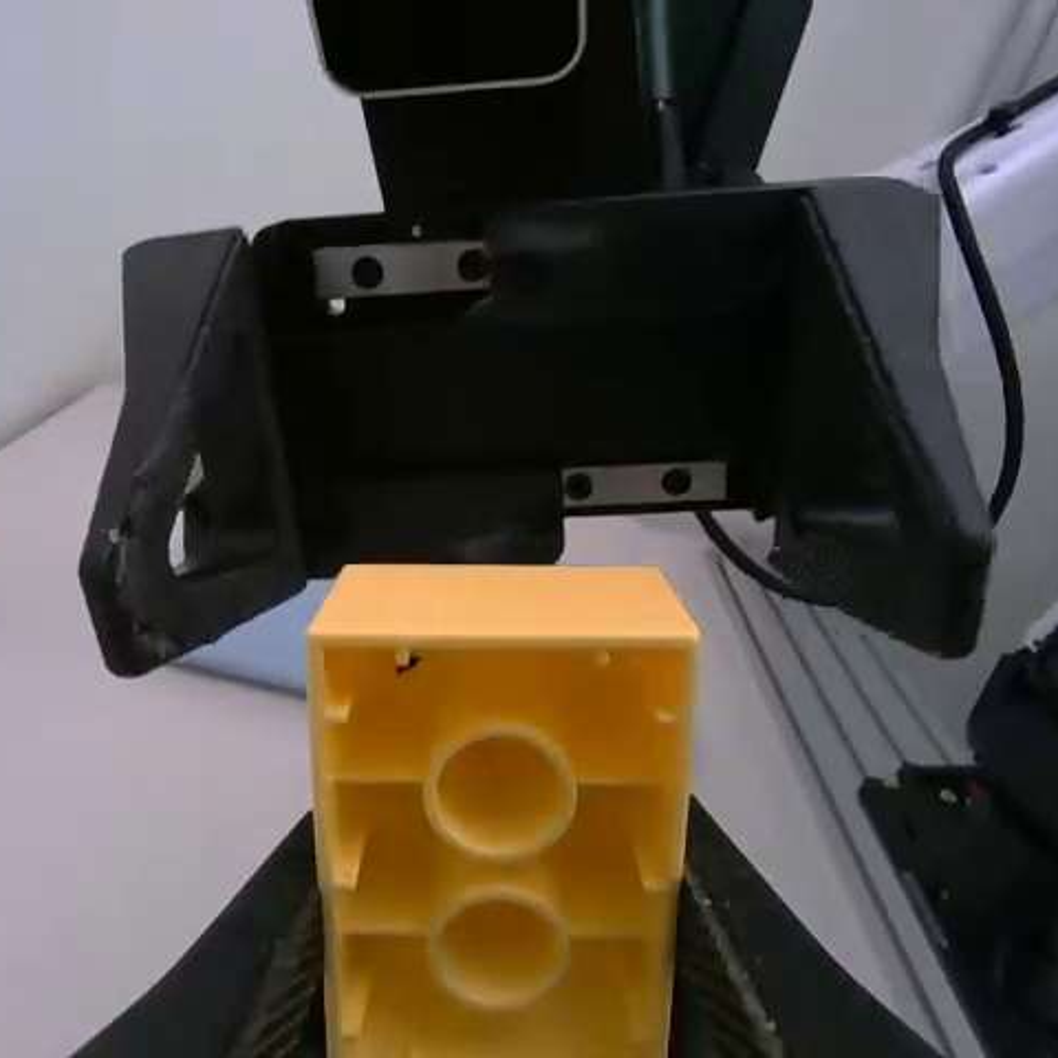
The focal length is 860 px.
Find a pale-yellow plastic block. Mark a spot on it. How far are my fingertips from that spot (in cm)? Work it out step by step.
Where the fingertips would meet: pixel (488, 849), depth ≈ 9.5 cm
Pale-yellow plastic block: pixel (501, 710), depth ≈ 7.9 cm
Forward = object depth − fingertip depth = 7.9 − 9.5 = -1.6 cm
Right of the fingertips ≈ 0.1 cm
Down from the fingertips ≈ -1.8 cm
Straight-line distance = √(forward² + right² + down²) = √((-1.6)² + 0.1² + (-1.8)²) = 2.4 cm
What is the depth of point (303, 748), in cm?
51.0
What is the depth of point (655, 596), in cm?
8.5
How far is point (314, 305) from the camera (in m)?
0.159
